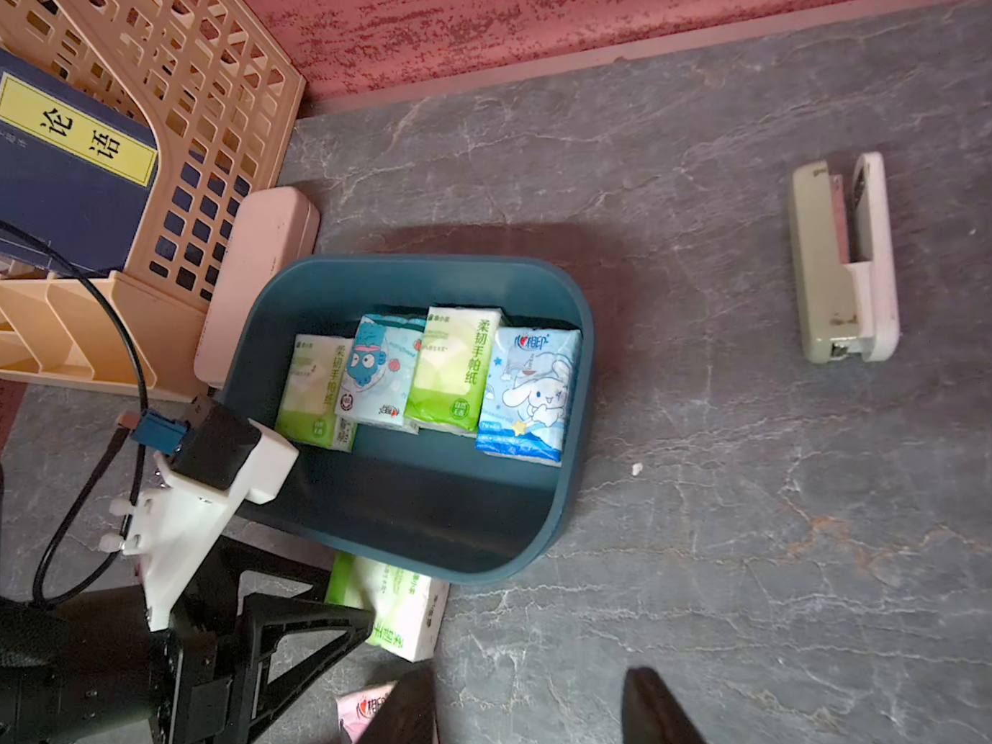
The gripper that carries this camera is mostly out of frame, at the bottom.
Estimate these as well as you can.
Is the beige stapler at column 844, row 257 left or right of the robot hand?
From what I can see, right.
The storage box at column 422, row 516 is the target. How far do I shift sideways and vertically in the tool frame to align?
To line the gripper up with the storage box at column 422, row 516 in its own frame, it should move 2.6 inches left and 4.1 inches down.
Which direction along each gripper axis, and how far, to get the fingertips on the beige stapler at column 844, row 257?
It's 6.4 inches right, 1.9 inches up and 7.7 inches forward.
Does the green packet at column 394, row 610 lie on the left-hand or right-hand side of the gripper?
That's left.
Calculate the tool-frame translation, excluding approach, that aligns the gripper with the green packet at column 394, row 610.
Aligning the claw with the green packet at column 394, row 610 in the gripper's frame takes 3.0 inches left and 5.1 inches down.
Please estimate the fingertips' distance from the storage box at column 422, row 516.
9.1 inches, roughly.
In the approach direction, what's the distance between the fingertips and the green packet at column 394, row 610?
5.7 inches forward.
